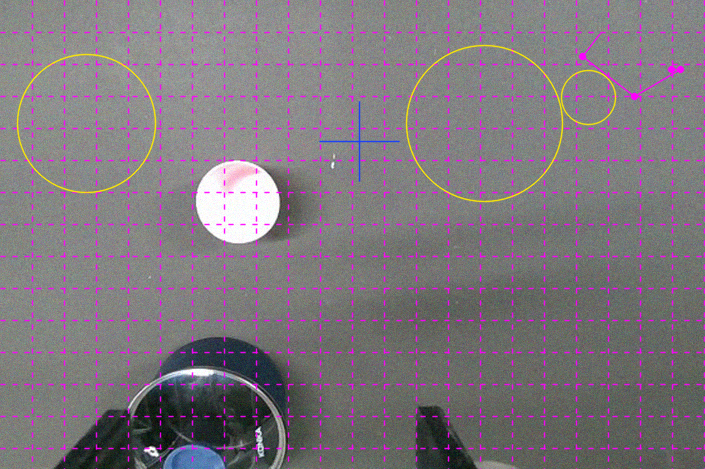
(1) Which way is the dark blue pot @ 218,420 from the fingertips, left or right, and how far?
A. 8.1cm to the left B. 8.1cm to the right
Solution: A
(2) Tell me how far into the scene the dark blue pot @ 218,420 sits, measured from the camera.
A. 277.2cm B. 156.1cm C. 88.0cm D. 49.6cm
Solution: D
